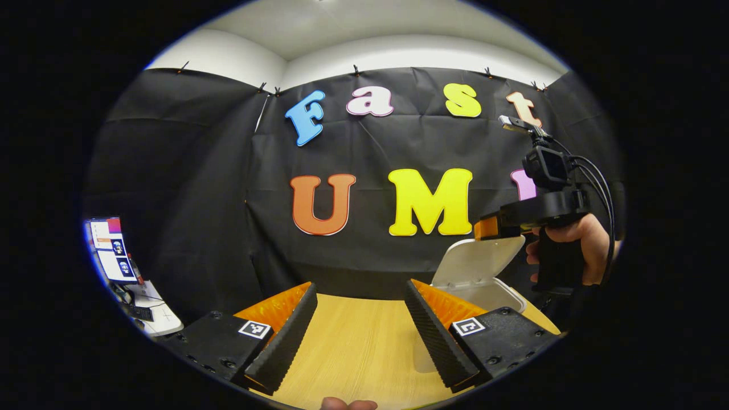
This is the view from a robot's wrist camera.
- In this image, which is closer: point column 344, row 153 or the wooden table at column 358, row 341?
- The wooden table at column 358, row 341.
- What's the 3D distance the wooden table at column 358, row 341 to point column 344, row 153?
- ~80.2 cm.
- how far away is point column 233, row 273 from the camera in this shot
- ~66.0 cm.
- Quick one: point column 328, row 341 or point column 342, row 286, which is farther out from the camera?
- Point column 342, row 286.
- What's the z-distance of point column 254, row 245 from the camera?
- ~78.3 cm.
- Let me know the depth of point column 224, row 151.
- ~64.6 cm.
